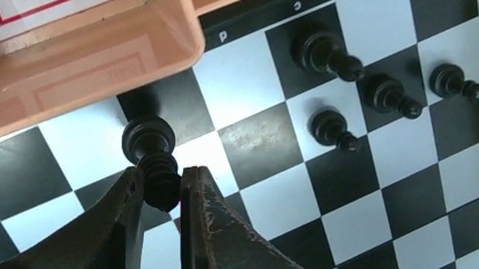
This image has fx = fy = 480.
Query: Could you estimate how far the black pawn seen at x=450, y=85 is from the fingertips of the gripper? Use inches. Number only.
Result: 5.3
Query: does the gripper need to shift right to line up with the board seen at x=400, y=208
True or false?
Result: True.
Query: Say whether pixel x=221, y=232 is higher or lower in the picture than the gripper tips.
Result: Lower.
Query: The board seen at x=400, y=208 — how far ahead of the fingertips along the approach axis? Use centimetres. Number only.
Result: 3.5
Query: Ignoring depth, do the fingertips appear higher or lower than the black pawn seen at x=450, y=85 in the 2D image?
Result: Lower.
